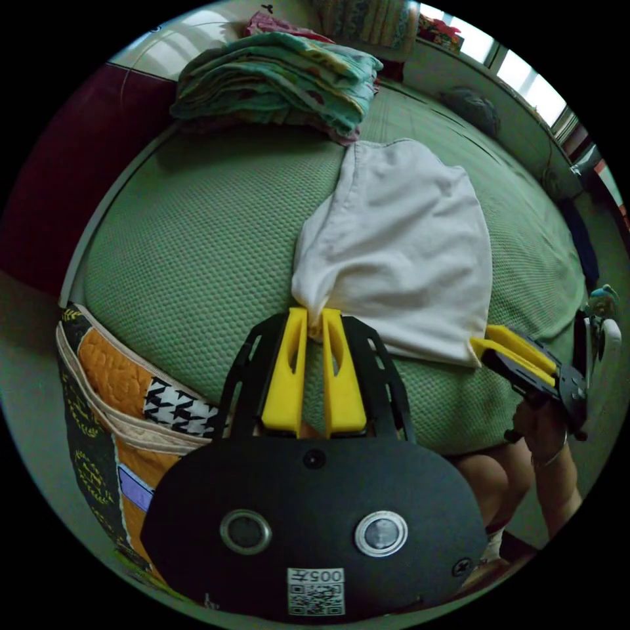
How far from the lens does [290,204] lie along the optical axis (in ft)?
0.730

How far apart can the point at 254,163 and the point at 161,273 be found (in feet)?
0.760

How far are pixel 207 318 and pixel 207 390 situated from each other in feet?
0.270

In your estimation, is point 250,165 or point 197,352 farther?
point 250,165

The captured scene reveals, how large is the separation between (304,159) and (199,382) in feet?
1.226

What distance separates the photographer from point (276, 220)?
217mm

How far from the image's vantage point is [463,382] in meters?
0.218

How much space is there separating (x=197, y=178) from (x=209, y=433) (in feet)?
1.297

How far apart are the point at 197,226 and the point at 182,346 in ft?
0.536

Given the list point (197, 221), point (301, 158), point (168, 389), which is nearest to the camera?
point (168, 389)

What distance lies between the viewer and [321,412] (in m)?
0.193

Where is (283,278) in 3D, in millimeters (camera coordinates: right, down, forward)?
(-39, -48, 205)

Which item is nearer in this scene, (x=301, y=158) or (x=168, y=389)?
(x=168, y=389)

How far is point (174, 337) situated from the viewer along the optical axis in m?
0.178

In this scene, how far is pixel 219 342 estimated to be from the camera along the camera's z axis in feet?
0.605

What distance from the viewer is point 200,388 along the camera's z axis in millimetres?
182

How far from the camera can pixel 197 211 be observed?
207mm

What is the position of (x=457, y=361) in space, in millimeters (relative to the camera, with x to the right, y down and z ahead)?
(203, 59, 219)

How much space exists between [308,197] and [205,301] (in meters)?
0.197

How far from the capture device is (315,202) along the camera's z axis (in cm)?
22.8

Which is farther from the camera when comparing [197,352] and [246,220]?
[246,220]

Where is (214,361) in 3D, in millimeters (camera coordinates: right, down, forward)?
(-113, 44, 181)

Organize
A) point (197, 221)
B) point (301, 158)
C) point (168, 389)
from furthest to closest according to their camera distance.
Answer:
point (301, 158) → point (197, 221) → point (168, 389)
